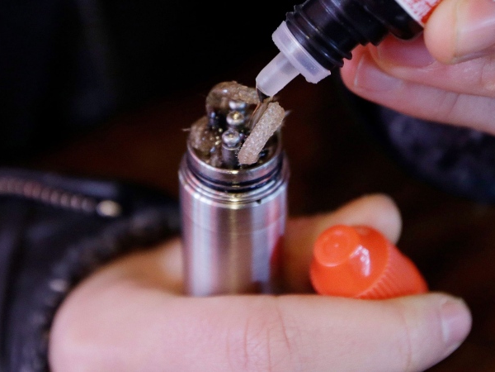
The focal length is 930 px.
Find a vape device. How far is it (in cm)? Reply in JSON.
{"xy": [232, 198], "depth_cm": 18.8}
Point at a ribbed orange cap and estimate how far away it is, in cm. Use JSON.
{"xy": [362, 265], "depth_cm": 20.2}
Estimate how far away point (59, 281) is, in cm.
25.0
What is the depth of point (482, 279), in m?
0.27
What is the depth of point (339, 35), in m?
0.18
